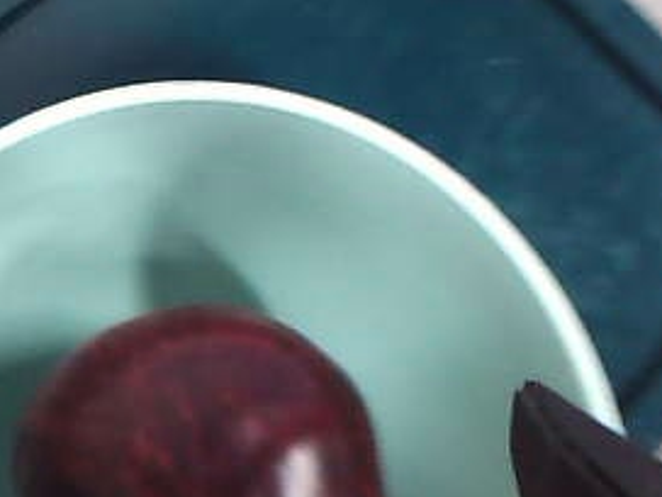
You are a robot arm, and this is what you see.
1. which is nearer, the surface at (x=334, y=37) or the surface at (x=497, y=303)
The surface at (x=497, y=303) is closest.
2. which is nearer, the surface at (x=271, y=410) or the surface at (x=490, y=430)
The surface at (x=271, y=410) is closest.
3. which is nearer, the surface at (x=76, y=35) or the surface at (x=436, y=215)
The surface at (x=436, y=215) is closest.
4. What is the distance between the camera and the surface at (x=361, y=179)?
Around 7.6 inches.
